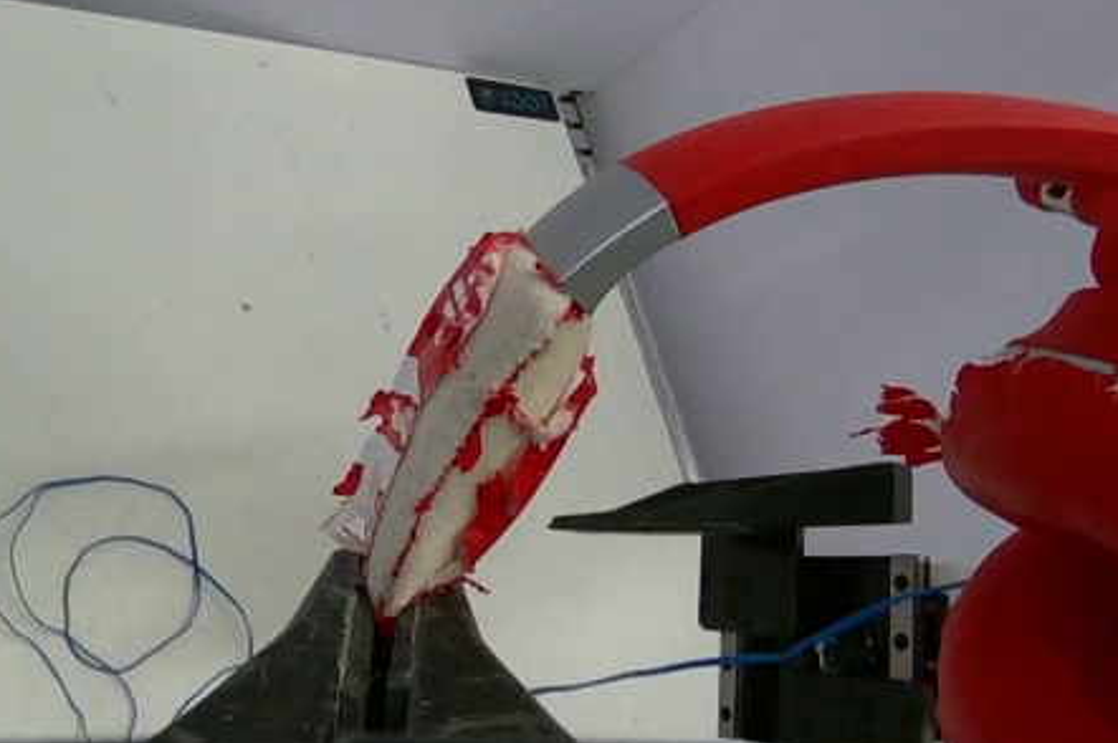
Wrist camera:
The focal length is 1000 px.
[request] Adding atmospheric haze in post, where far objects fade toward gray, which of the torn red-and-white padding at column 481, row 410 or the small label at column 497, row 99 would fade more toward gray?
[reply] The small label
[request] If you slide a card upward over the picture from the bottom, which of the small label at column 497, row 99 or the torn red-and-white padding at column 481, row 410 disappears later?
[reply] The small label
